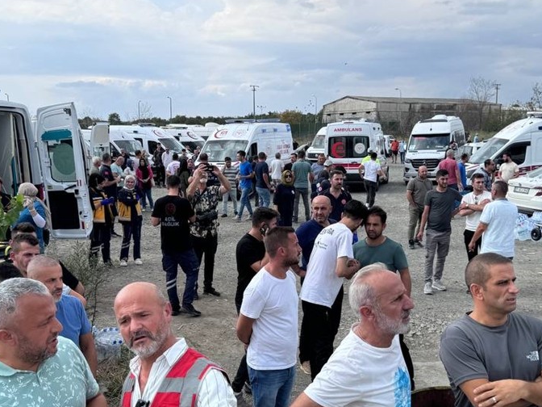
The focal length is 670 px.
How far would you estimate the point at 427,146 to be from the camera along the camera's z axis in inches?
1015

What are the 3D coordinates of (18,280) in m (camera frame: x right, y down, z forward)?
(-0.95, 0.29, 2.53)

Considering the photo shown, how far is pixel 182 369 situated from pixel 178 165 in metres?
17.0

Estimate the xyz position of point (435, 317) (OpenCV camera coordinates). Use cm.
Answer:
(219, 152, 873)

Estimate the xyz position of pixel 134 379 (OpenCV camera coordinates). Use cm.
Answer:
(-51, 65, 246)

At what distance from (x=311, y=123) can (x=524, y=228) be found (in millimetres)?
44965

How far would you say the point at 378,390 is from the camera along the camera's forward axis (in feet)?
8.82

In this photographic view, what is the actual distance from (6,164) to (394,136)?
4841 cm

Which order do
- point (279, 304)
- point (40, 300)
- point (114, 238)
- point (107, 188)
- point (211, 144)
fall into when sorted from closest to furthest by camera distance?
point (40, 300) → point (279, 304) → point (107, 188) → point (114, 238) → point (211, 144)

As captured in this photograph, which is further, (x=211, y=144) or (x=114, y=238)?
(x=211, y=144)

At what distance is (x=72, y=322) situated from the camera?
3906 millimetres

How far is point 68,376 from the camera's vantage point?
8.46 feet

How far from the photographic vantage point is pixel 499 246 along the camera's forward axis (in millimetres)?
8503

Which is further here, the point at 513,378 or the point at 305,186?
the point at 305,186

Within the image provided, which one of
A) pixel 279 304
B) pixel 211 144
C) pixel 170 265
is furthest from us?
pixel 211 144

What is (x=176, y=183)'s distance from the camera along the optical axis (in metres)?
9.04

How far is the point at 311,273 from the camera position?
561cm

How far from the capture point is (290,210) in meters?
14.9

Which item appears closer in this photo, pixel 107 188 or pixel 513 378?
pixel 513 378

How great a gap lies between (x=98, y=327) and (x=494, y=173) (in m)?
14.0

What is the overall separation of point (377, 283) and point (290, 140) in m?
23.3

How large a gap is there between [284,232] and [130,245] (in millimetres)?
9634

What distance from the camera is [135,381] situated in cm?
244
